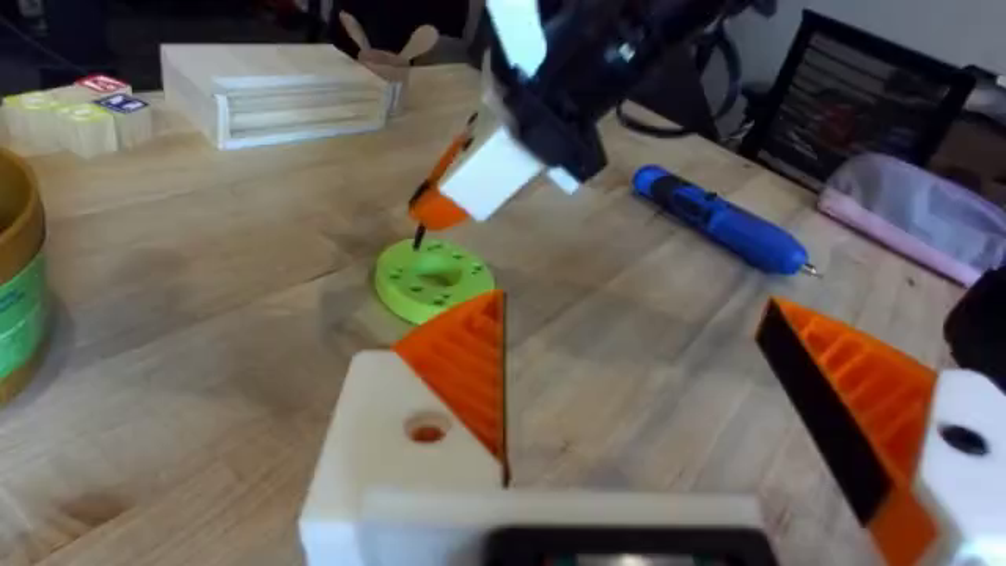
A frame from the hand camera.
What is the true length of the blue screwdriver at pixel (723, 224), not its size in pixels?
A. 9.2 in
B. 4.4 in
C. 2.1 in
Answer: A.
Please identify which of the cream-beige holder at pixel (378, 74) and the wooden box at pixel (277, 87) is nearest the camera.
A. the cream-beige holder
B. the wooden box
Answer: B.
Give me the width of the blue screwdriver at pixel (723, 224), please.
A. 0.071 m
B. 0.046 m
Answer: B.
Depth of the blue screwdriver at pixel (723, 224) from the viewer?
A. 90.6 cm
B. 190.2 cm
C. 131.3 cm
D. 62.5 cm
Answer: D.
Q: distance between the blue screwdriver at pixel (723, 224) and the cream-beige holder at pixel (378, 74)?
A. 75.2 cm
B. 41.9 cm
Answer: B.
